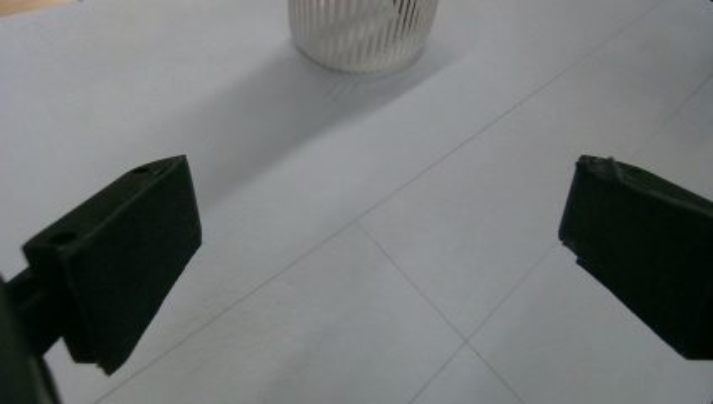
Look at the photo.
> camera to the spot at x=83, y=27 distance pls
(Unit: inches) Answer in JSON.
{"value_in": 11.3}
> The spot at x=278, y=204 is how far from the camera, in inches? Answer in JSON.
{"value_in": 8.9}
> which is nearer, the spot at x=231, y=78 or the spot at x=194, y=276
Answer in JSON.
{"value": "spot at x=194, y=276"}
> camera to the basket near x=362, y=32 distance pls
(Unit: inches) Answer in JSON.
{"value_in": 10.3}
